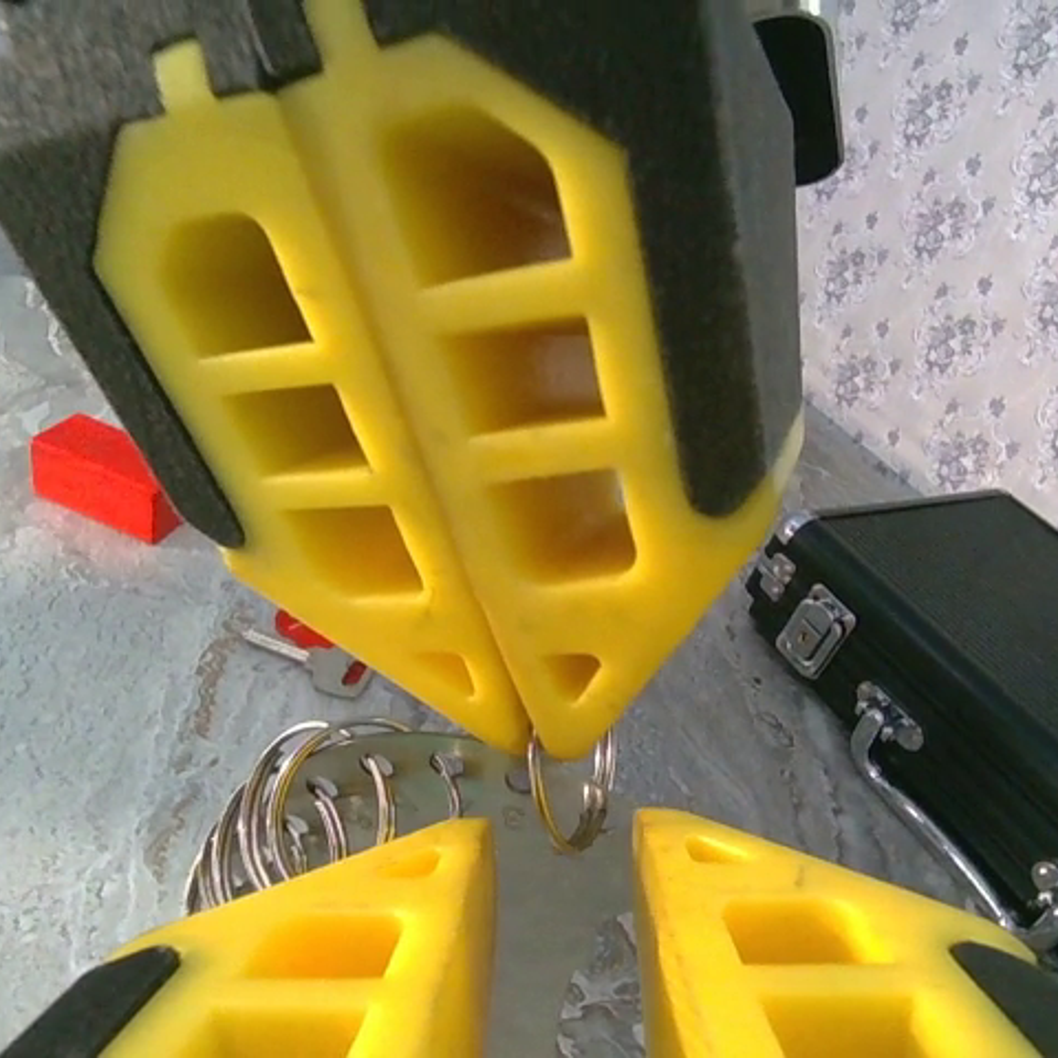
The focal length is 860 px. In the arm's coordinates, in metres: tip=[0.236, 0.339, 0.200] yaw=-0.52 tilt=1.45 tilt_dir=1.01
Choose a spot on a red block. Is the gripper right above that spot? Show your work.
Red block: at (91, 468)
Spot straight below the gripper: (565, 855)
Offset right in the image ~ -0.158 m
Offset up in the image ~ 0.254 m
Image right, in the arm's axes = (cos(yaw), sin(yaw)) = (cos(-0.52), sin(-0.52)) = (0.868, -0.497)
Image up, in the arm's axes = (-sin(yaw), cos(yaw)) = (0.497, 0.868)
Move = offset right * image right + offset up * image up = -0.158 * (0.868, -0.497) + 0.254 * (0.497, 0.868) = (-0.011, 0.299) m
Goal = tip + move = (0.236, 0.339) + (-0.011, 0.299) = (0.225, 0.638) m
Distance to move = sqrt((-0.011)**2 + 0.299**2) = 0.299 m
Lined up (within 0.02 m)? 0.299 >= 0.02, so no
